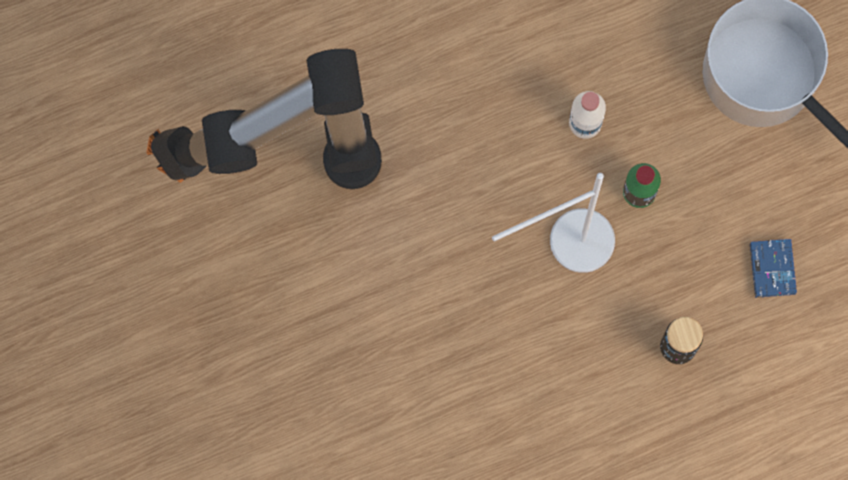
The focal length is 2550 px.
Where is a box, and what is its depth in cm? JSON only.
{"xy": [773, 268], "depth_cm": 427.0}
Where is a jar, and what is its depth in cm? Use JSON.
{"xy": [681, 340], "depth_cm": 413.9}
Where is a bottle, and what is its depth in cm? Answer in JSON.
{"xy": [587, 114], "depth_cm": 422.4}
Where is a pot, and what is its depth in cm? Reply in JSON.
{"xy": [768, 65], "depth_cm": 436.1}
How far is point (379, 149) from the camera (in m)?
4.304
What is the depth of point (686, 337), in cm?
414.0
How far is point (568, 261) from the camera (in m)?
4.282
